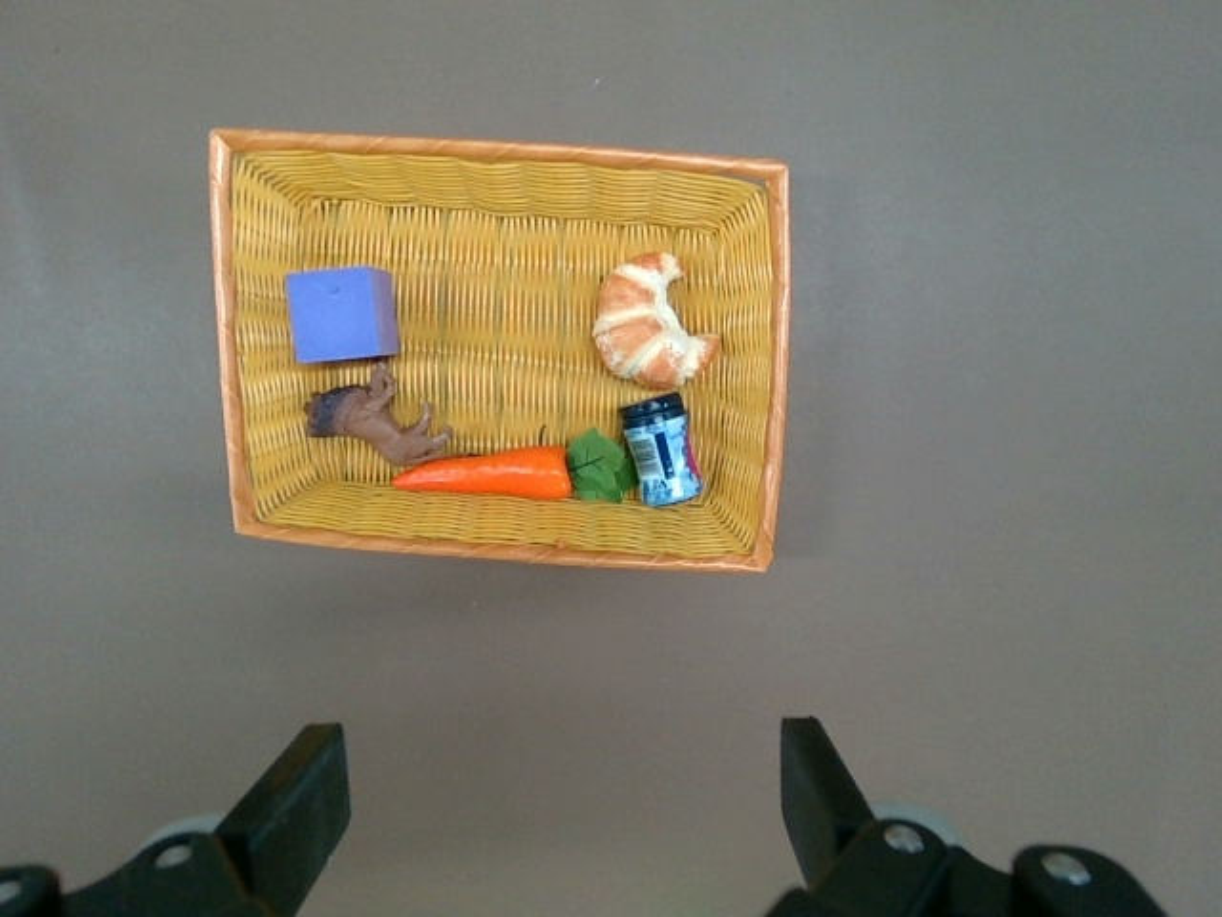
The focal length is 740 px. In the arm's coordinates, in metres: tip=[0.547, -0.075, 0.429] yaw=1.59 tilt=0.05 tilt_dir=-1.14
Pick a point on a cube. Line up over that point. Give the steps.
Cube: at (340, 306)
Going straight down, the gripper lands at: (620, 471)
Offset right in the picture ≈ -0.193 m
Offset up in the picture ≈ 0.121 m
Picture right, in the arm's axes = (cos(yaw), sin(yaw)) = (cos(1.59), sin(1.59)) = (-0.019, 1.000)
Picture up, in the arm's axes = (-sin(yaw), cos(yaw)) = (-1.000, -0.019)
Move = offset right * picture right + offset up * picture up = -0.193 * (-0.019, 1.000) + 0.121 * (-1.000, -0.019) = (-0.117, -0.195) m
Target = tip + move = (0.547, -0.075) + (-0.117, -0.195) = (0.430, -0.270) m
Length of the move = sqrt((-0.117)^2 + (-0.195)^2) = 0.227 m
Lined up before the move (within 0.02 m)? 0.227 >= 0.02, so no
